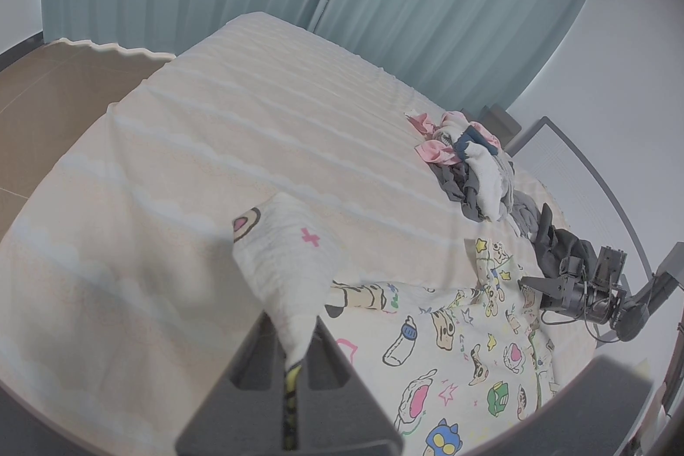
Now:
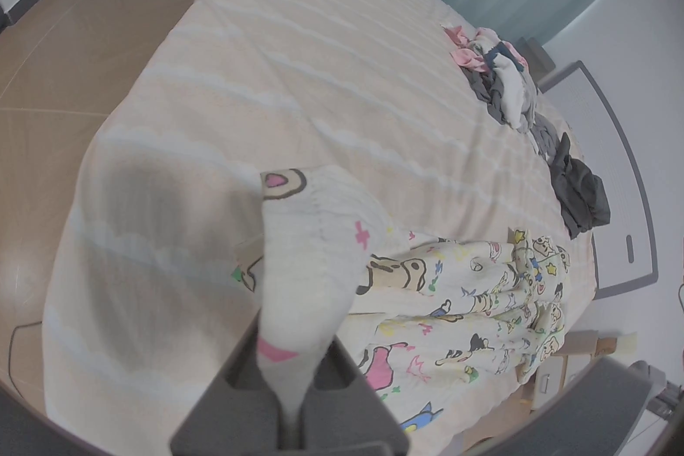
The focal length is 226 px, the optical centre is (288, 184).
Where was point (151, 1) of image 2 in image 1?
[120, 81]
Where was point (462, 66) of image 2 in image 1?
[430, 163]
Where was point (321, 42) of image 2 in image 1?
[238, 173]
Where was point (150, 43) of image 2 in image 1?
hidden
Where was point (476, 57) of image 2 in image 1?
[445, 148]
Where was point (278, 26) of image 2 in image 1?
[182, 153]
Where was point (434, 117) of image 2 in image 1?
[394, 259]
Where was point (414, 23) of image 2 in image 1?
[374, 118]
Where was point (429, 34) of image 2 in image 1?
[391, 129]
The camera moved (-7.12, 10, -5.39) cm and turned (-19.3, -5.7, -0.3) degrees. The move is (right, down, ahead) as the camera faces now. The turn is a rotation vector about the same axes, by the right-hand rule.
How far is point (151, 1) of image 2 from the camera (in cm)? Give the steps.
Same point in image 1: (120, 81)
Lens distortion: too large to triangulate
Estimated depth ≈ 79.5 cm
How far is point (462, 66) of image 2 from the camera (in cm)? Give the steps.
Same point in image 1: (430, 163)
Lens distortion: too large to triangulate
Estimated depth ≈ 42.2 cm
